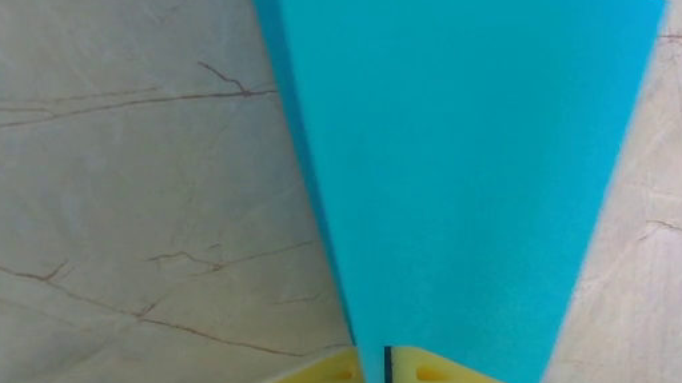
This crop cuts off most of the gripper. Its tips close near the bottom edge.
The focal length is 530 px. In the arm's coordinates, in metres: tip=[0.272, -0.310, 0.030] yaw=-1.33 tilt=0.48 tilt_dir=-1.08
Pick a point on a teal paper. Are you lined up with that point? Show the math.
Teal paper: at (457, 178)
Going straight down, the gripper lands at: (358, 338)
Offset right in the image: about 0.021 m
Offset up in the image: about 0.031 m
Image right, in the arm's axes = (cos(yaw), sin(yaw)) = (cos(-1.33), sin(-1.33)) = (0.238, -0.971)
Image up, in the arm's axes = (-sin(yaw), cos(yaw)) = (0.971, 0.238)
Move = offset right * image right + offset up * image up = 0.021 * (0.238, -0.971) + 0.031 * (0.971, 0.238) = (0.035, -0.013) m
Target = tip + move = (0.272, -0.310) + (0.035, -0.013) = (0.307, -0.323) m
Distance to move = sqrt(0.035^2 + (-0.013)^2) = 0.037 m
Lined up (within 0.02 m)? 0.037 >= 0.02, so no
